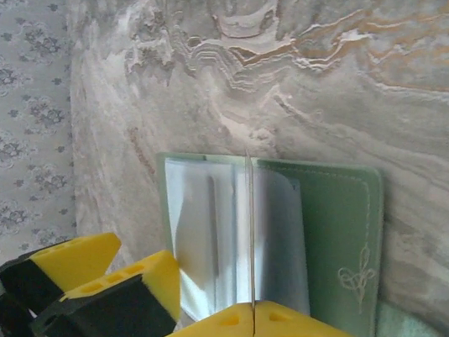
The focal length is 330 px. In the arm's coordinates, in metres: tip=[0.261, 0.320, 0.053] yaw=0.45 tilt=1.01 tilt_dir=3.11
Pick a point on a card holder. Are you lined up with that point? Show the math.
Card holder: at (333, 228)
Spot straight below the gripper: (337, 292)
Error right in the picture ≈ -0.002 m
Error up in the picture ≈ 0.022 m
Picture right, in the arm's axes = (cos(yaw), sin(yaw)) = (cos(0.45), sin(0.45)) = (0.900, 0.435)
Picture up, in the arm's axes = (-sin(yaw), cos(yaw)) = (-0.435, 0.900)
Move = error right × picture right + error up × picture up = -0.002 × (0.900, 0.435) + 0.022 × (-0.435, 0.900) = (-0.011, 0.019) m
Target = tip + move = (0.261, 0.320) + (-0.011, 0.019) = (0.250, 0.339) m
Length of the move = √((-0.011)² + 0.019²) = 0.022 m
Lined up (within 0.02 m)? 0.022 ≥ 0.02, so no
